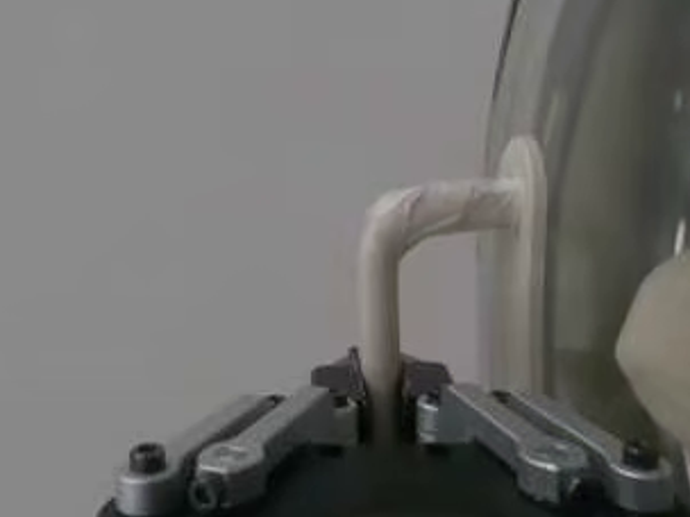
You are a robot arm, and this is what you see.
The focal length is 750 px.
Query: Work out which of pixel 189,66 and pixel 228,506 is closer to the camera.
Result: Pixel 228,506, by the look of it.
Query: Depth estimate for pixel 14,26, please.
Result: Around 44.1 cm.
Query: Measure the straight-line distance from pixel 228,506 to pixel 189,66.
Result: ~36.2 cm
